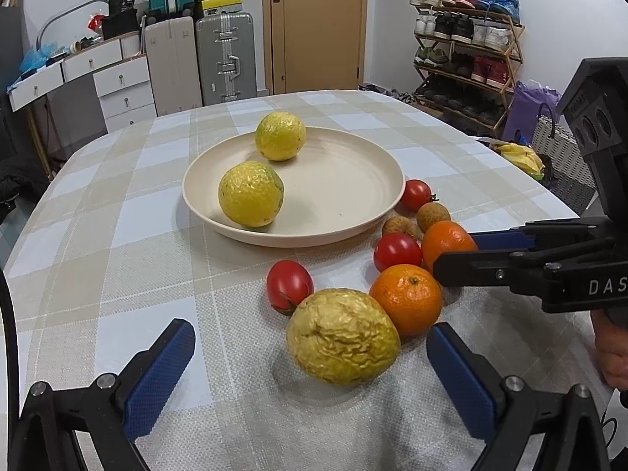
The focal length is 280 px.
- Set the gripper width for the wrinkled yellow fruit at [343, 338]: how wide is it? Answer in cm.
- Probably around 5.3 cm.
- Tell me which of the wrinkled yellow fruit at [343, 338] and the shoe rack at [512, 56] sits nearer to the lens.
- Looks like the wrinkled yellow fruit.
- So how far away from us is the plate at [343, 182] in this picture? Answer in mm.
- It's about 316 mm away.
